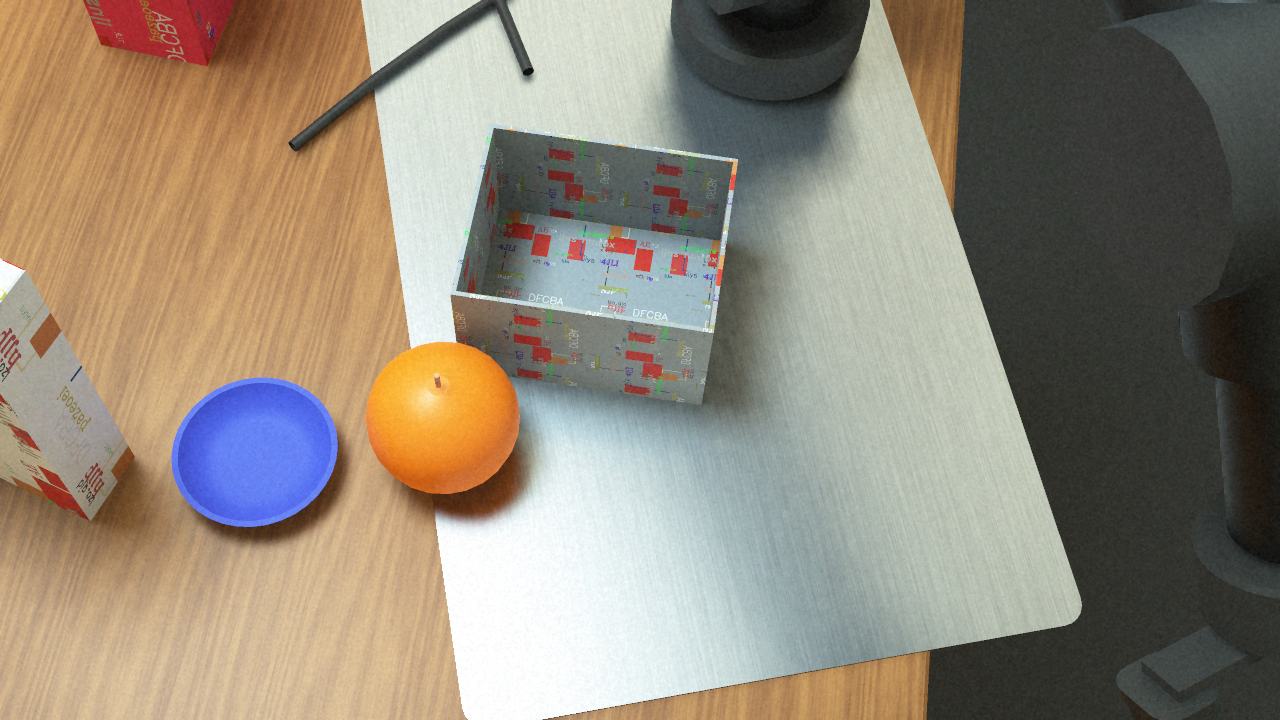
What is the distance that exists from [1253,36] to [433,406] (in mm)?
403

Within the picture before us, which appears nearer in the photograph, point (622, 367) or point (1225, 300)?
point (1225, 300)

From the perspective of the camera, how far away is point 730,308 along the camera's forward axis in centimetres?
82.1

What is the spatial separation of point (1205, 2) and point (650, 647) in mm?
404

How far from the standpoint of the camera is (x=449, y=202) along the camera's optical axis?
84.4cm

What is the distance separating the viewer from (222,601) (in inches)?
29.05

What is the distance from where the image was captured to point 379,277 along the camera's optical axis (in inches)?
32.37

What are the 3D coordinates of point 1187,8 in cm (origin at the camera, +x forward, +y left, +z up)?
(44.2, -15.3, 9.8)

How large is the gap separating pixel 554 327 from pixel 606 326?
0.03 meters

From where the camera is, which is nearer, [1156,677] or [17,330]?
[1156,677]

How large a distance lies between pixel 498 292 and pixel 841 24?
0.791 ft

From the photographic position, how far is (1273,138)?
0.41m

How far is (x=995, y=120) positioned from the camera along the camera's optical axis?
1683mm

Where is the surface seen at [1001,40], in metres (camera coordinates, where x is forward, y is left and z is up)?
(1.734, -0.395, 0.349)

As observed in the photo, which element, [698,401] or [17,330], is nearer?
[17,330]

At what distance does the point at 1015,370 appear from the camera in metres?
1.54

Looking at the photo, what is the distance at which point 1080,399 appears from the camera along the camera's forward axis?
1.53 metres
